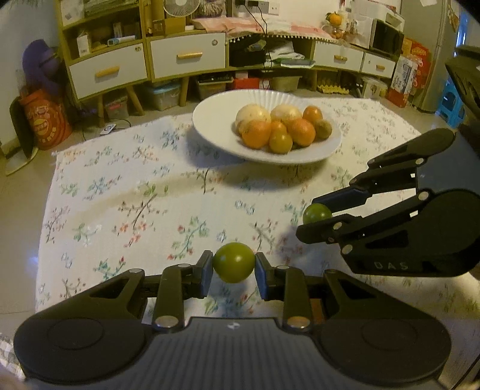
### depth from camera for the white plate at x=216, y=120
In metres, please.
0.311 m

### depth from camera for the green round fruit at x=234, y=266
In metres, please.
0.141 m

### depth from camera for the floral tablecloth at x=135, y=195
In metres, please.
0.235 m

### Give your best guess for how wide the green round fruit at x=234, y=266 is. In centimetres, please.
2.9 cm

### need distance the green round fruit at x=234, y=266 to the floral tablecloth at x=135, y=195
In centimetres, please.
15.4 cm

